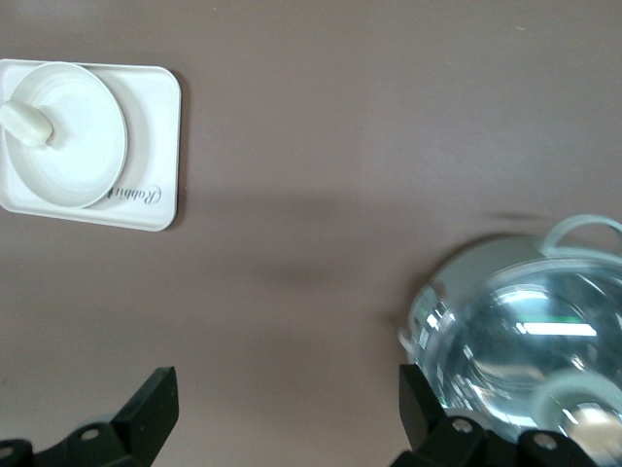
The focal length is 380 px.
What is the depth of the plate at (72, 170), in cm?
54.0
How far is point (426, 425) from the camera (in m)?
0.113
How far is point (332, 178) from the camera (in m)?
0.476
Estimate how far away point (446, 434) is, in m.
0.101
